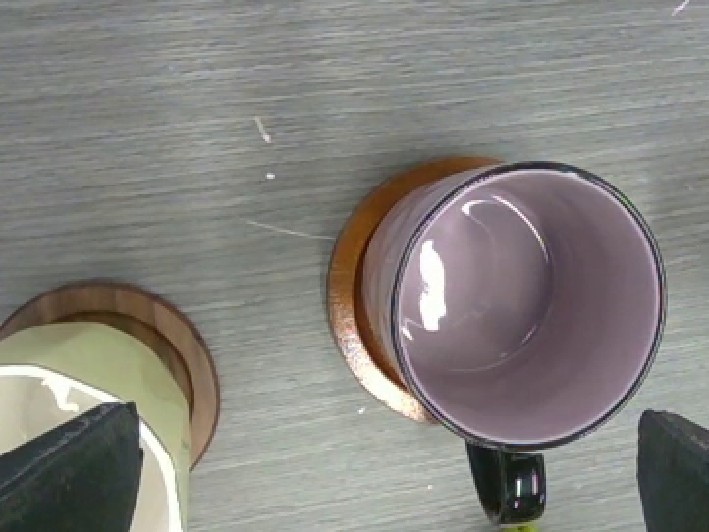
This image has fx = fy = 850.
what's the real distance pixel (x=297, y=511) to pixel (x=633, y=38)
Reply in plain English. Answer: Measured point to point, pixel (x=297, y=511) and pixel (x=633, y=38) are 24.1 cm apart.
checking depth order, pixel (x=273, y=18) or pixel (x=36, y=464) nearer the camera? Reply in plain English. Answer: Comparing how far pixel (x=273, y=18) and pixel (x=36, y=464) are from the camera, the nearer is pixel (x=36, y=464).
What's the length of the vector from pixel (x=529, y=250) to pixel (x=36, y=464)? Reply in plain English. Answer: The straight-line distance between pixel (x=529, y=250) and pixel (x=36, y=464) is 25.5 cm.
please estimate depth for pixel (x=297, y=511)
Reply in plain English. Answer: The depth of pixel (x=297, y=511) is 35.2 cm.
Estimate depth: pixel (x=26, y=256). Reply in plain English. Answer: Pixel (x=26, y=256) is at a depth of 32.8 cm.
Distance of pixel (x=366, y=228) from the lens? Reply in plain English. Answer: Pixel (x=366, y=228) lies at roughly 33.6 cm from the camera.
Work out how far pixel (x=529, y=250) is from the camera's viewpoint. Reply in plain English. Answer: Along the camera's viewing axis, pixel (x=529, y=250) is 34.0 cm out.
